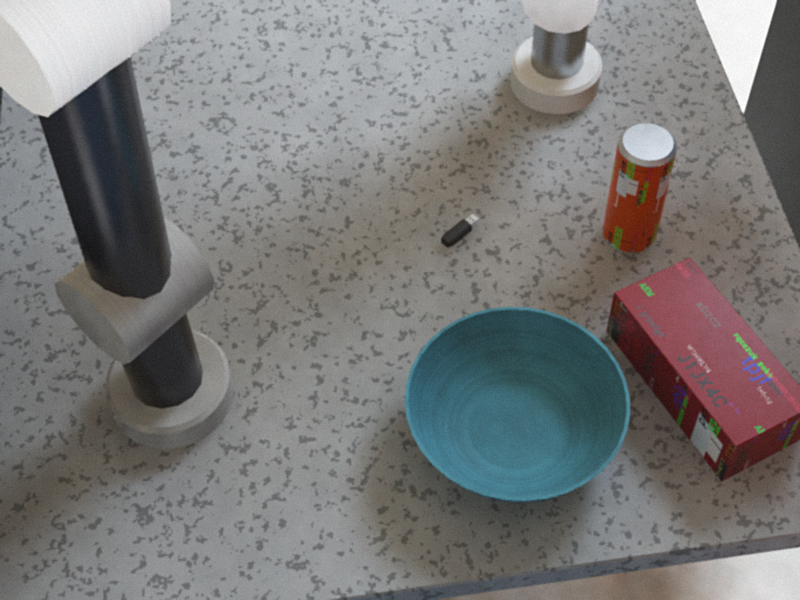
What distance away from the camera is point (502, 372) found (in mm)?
1104

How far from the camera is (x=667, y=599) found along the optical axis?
1.741 meters

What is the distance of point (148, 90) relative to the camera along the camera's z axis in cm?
133.7

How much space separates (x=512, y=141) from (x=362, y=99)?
0.172 metres

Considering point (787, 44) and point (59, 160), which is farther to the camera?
point (787, 44)

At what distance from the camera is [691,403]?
1.036 metres

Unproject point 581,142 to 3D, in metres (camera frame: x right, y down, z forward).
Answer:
(0.190, -0.165, 1.276)

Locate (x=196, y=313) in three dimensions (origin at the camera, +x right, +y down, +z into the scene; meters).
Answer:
(-0.194, 0.013, 1.161)

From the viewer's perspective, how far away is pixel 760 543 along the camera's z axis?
1.019m

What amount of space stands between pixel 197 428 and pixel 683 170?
561 mm

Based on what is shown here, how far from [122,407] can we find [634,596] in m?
0.954

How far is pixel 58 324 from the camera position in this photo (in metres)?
1.158

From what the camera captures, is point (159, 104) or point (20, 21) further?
point (159, 104)

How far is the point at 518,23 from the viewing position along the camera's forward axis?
1384 mm

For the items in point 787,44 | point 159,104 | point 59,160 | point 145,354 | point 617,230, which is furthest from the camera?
point 787,44

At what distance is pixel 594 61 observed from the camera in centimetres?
129.6

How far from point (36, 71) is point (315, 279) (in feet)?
1.736
